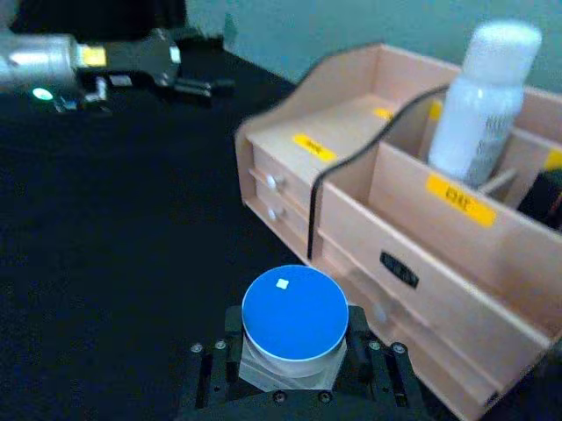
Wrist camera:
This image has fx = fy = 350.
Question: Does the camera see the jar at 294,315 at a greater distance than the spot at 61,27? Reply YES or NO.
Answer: NO

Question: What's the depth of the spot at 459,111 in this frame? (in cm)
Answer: around 21.8 cm

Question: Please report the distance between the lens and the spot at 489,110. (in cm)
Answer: around 20.7 cm

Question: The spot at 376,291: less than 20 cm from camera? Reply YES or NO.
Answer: NO

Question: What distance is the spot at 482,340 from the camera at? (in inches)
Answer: around 7.3 in

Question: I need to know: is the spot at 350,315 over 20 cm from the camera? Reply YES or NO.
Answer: NO

